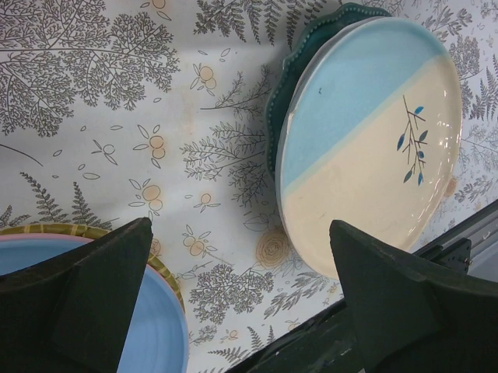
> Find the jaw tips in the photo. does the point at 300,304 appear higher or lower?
Lower
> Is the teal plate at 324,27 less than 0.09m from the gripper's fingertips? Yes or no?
No
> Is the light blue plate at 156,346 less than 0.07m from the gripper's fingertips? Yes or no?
No
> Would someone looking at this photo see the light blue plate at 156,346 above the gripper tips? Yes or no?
No
